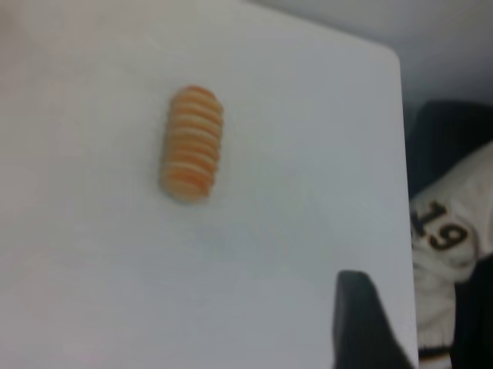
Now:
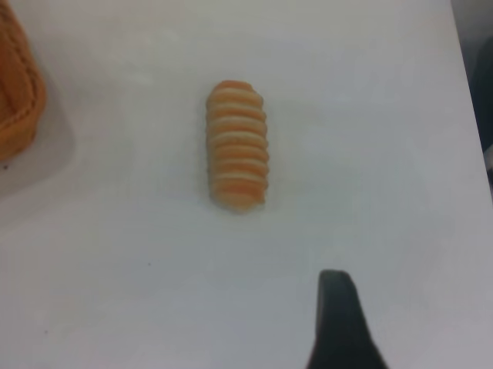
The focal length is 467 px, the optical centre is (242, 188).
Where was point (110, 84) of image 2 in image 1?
[83, 68]
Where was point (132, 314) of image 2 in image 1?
[64, 277]
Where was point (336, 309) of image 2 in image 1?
on the gripper
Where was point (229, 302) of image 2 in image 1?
[159, 281]
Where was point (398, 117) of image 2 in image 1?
[340, 147]
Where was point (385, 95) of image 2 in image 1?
[331, 127]
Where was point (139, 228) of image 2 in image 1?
[86, 201]
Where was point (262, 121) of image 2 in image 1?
[219, 125]
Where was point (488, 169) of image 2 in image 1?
[412, 211]
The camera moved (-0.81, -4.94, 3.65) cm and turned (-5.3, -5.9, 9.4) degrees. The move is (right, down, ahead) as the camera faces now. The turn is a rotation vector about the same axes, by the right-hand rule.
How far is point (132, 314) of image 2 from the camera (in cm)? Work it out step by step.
In image 1: (64, 277)
Lens distortion: small
Without the rotation = (64, 277) rotated by (5.3, 5.9, -9.4) degrees = (132, 254)
Disparity in y = 254 − 314 = -60 px
Pixels from centre = 254 − 188 = 66 px
Depth = (focal length × move down − pixels from centre × move ahead) / disparity = (467 × (-4.94) − 66 × 3.65) / (-60) = (-2306.98 − 240.9) / (-60) = -2547.88 / (-60) = 42.5 cm
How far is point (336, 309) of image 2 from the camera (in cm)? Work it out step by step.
In image 1: it moves with the camera, so can't triangulate
Depth ≈ 10.2 cm
